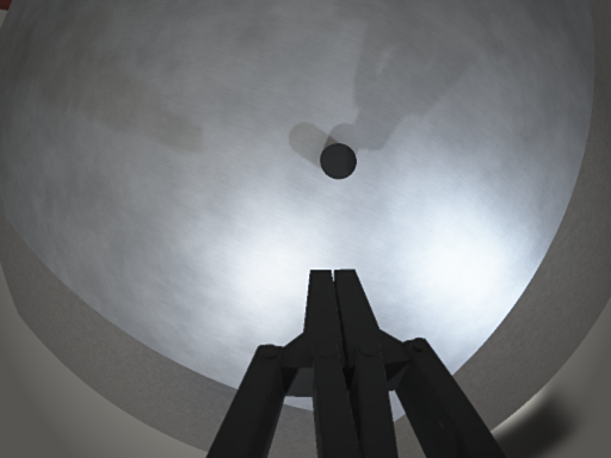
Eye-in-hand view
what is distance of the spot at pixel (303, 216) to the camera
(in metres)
It's about 0.199m away.
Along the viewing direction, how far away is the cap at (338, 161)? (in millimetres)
That's 159mm.
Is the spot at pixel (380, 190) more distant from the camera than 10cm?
yes
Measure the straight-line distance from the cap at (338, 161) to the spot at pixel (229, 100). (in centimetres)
About 10.4cm apart.
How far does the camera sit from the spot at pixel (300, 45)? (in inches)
Maybe 6.0in.
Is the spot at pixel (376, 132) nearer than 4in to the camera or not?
no
